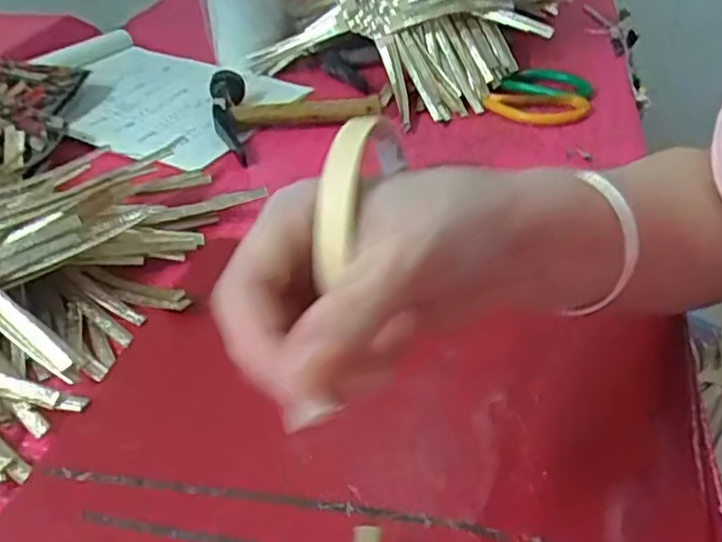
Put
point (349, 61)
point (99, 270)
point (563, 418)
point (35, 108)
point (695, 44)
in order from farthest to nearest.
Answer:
point (695, 44) > point (349, 61) > point (35, 108) > point (99, 270) > point (563, 418)

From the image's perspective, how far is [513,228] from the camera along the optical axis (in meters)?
0.220

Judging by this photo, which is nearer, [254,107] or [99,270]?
[99,270]

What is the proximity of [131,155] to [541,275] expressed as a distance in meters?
0.481

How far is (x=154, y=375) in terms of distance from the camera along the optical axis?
389 millimetres

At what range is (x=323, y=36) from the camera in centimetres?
70.9

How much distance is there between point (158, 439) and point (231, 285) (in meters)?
0.182

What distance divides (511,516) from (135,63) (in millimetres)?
655

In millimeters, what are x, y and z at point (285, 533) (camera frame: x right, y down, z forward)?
(-33, 115, 307)

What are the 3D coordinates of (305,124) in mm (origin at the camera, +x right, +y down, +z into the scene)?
(-51, -136, 655)

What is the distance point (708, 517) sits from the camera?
1.026 feet

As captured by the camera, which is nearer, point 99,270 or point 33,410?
point 33,410

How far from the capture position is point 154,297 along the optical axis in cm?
43.9

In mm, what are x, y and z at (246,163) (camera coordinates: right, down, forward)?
(-100, -94, 616)

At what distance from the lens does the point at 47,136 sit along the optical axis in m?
0.619

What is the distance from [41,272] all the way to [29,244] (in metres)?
0.020

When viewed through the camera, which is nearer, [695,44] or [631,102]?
[631,102]

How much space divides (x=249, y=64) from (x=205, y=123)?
10.1 cm

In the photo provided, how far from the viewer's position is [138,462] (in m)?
0.338

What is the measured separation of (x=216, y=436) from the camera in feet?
1.145

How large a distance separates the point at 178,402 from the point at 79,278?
16.1cm

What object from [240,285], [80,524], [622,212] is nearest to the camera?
[240,285]

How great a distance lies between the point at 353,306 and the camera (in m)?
0.180
